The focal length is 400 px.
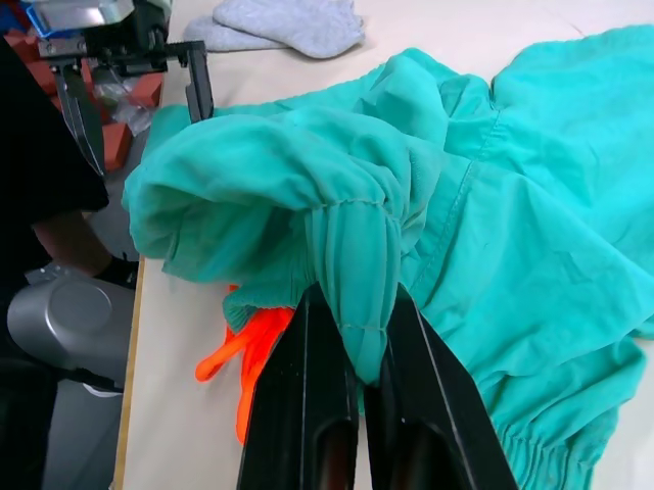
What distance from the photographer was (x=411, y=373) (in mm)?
61

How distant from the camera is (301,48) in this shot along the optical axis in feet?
1.221

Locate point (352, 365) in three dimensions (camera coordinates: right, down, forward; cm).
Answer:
(0.4, 2.0, 6.3)

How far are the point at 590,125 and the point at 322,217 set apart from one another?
24.5 centimetres

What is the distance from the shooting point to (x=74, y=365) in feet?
1.189

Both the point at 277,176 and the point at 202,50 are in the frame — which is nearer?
the point at 277,176

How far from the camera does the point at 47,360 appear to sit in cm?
35.1

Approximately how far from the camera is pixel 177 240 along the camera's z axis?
11.4 centimetres

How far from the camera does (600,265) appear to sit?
173mm

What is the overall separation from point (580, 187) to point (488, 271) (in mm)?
87

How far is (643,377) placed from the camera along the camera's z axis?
0.574 feet

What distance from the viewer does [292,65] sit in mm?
385

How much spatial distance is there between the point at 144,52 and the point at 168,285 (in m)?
0.153

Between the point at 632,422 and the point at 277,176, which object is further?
the point at 632,422

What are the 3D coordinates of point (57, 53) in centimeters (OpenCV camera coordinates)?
(-16.6, -11.7, 24.3)

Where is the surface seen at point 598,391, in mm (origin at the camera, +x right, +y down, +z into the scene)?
(111, 61, 160)

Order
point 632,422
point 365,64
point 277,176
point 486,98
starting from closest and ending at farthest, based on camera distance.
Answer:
point 277,176
point 632,422
point 486,98
point 365,64

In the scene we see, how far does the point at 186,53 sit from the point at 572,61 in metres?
0.292

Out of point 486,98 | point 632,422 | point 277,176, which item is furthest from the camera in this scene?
point 486,98

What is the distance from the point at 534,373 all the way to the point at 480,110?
0.162 m

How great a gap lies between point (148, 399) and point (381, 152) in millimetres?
193

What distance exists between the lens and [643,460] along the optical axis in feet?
0.522
